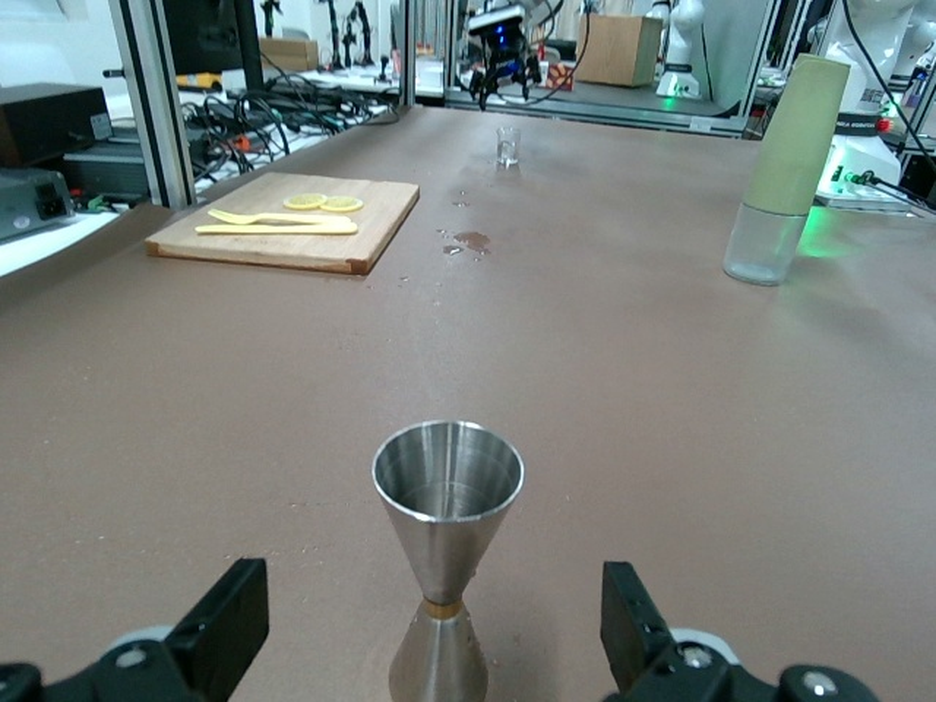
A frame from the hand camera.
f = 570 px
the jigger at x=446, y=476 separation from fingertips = 4.0 cm
